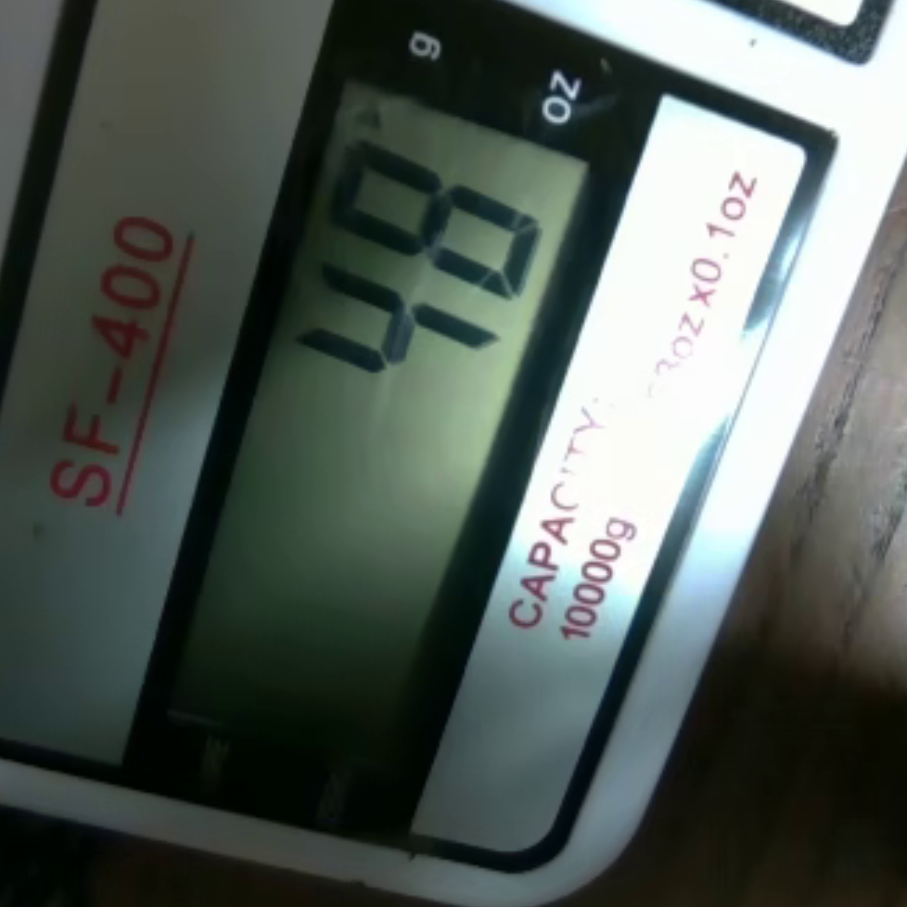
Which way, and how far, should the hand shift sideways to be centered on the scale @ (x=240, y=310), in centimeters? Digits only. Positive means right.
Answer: -2.1
